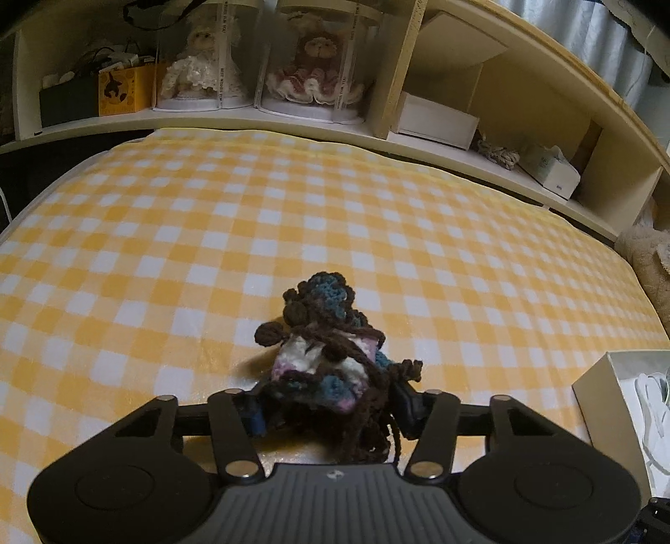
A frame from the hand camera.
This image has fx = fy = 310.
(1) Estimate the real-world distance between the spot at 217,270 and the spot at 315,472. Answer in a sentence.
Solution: The segment joining the spot at 217,270 and the spot at 315,472 has a length of 17.4 centimeters.
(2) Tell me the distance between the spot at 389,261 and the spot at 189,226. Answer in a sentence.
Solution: The spot at 389,261 and the spot at 189,226 are 16.8 centimeters apart.
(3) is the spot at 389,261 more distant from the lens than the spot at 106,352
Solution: yes
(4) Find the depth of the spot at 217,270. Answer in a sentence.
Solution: In camera coordinates, the spot at 217,270 has a depth of 20.4 centimeters.
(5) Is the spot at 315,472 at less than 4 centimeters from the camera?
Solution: no
